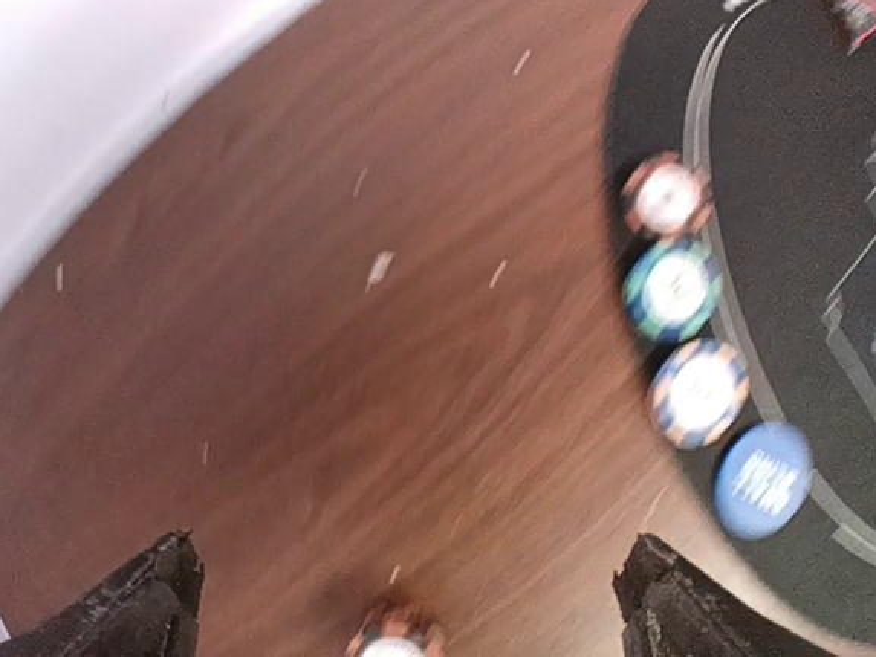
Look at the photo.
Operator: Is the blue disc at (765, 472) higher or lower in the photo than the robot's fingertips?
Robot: Higher.
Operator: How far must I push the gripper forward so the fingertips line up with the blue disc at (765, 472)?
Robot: 7.5 cm.
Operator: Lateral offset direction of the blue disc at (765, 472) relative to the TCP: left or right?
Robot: Right.
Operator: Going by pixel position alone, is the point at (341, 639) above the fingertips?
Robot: No.
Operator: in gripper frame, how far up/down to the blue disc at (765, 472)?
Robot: Down by 5.7 cm.
